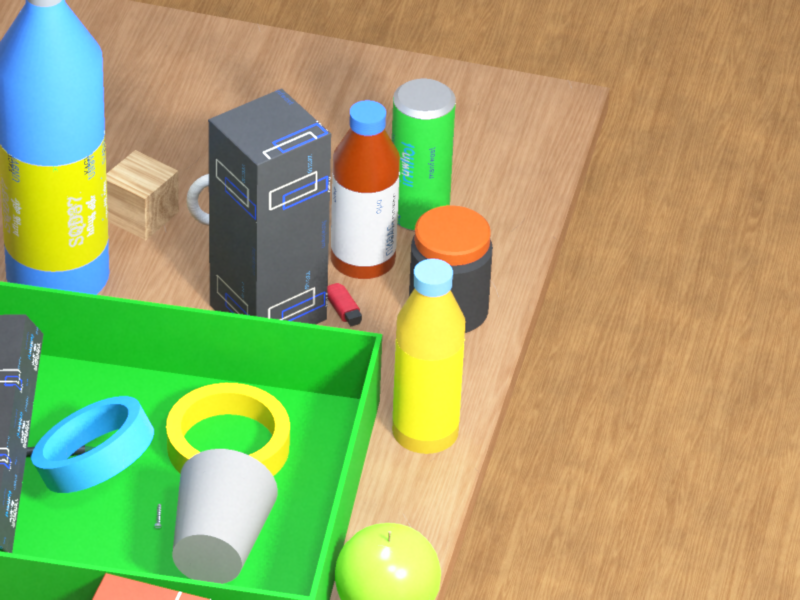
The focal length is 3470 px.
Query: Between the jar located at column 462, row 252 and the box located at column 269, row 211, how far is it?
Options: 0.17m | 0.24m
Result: 0.17m
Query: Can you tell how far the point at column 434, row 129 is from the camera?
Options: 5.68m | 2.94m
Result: 2.94m
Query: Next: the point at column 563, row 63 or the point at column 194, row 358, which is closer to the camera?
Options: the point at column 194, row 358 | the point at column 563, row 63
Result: the point at column 194, row 358
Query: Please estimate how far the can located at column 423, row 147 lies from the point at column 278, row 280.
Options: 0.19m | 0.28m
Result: 0.19m
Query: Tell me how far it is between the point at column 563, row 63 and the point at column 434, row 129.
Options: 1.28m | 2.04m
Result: 1.28m
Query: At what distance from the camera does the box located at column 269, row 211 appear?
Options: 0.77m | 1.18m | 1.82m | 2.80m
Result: 2.80m
